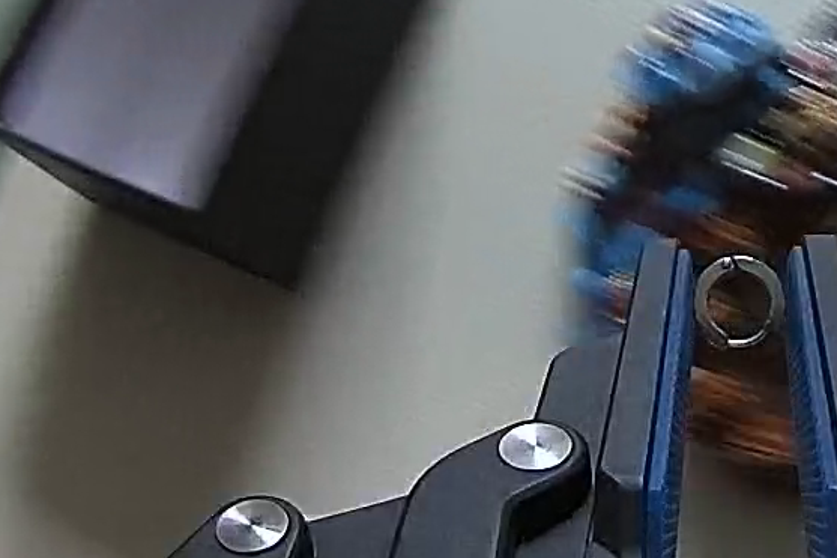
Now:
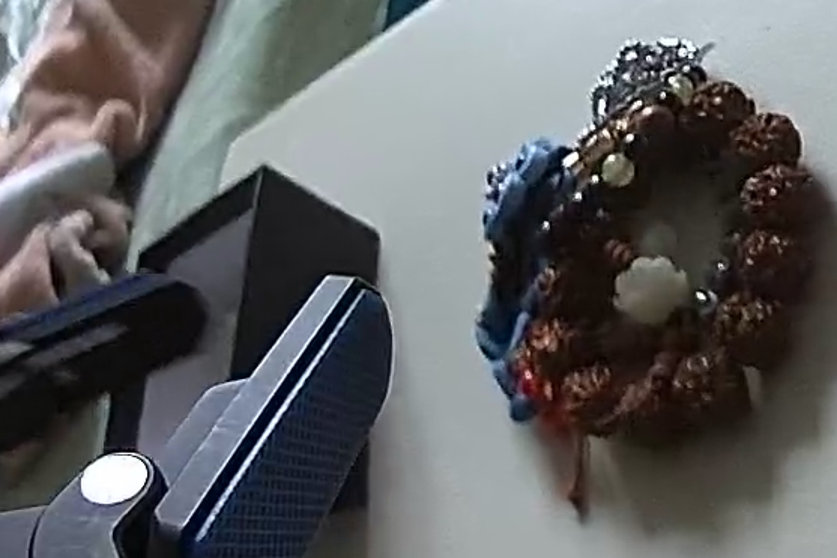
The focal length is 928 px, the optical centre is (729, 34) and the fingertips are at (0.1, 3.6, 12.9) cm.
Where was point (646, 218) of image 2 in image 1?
out of view
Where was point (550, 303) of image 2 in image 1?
[696, 232]
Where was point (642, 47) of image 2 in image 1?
out of view
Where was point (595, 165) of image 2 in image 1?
out of view
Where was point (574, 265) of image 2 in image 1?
[751, 214]
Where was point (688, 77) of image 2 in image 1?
out of view
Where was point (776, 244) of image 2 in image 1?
out of view
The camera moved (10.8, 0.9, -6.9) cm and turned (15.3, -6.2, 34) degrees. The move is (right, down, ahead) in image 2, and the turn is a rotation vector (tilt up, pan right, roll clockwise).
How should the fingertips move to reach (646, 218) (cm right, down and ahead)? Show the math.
In image 1: out of view, so can't triangulate
Depth ≈ 25.4 cm
Right of the camera = (x - centre x) × depth / focal length = (646 - 729) × 25.4 / 928 = -2.3 cm
Down from the camera = (y - centre y) × depth / focal length = (218 - 34) × 25.4 / 928 = 5.0 cm
From the fingertips = (right, down, depth) - fingertips = (-2.3, 5.0, 25.4) - (0.1, 3.6, 12.9) = (-2.4, 1.4, 12.5) cm
Between the fingers? no
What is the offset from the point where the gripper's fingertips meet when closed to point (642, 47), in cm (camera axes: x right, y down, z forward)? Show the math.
In image 1: out of view, so can't triangulate
Depth ≈ 28.1 cm
Right of the camera = (x - centre x) × depth / focal length = (642 - 729) × 28.1 / 928 = -2.6 cm
Down from the camera = (y - centre y) × depth / focal length = (47 - 34) × 28.1 / 928 = 0.4 cm
From the fingertips = (right, down, depth) - fingertips = (-2.6, 0.4, 28.1) - (0.1, 3.6, 12.9) = (-2.7, -3.2, 15.2) cm
Between the fingers? no
